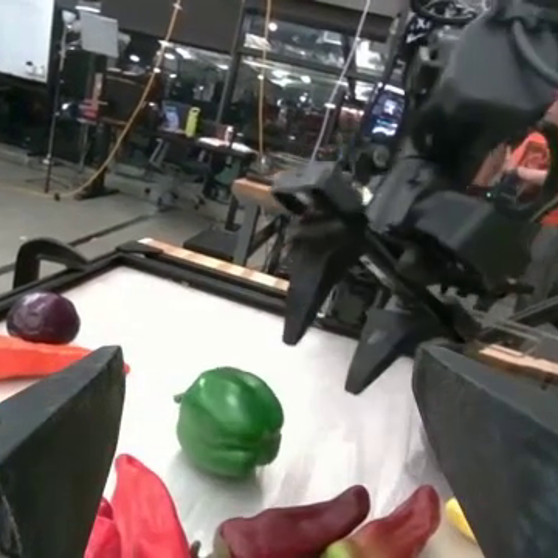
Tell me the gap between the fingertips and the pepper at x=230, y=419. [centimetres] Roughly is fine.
Distance from the claw tips to the pepper at x=230, y=419 is estimated at 28 cm.
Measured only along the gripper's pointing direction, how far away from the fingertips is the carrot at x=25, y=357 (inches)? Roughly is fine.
The forward offset of the carrot at x=25, y=357 from the gripper's fingertips along the approach axis is 12 in.
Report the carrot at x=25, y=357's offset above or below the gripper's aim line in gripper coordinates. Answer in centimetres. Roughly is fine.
The up/down offset of the carrot at x=25, y=357 from the tool axis, in the gripper's frame, is 16 cm down.
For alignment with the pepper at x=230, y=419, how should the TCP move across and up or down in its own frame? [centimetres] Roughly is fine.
The in-plane displacement from the gripper axis to the pepper at x=230, y=419 amounts to 1 cm left and 17 cm down.
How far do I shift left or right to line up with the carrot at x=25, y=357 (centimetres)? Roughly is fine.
The lateral offset of the carrot at x=25, y=357 from the gripper fingertips is 19 cm left.
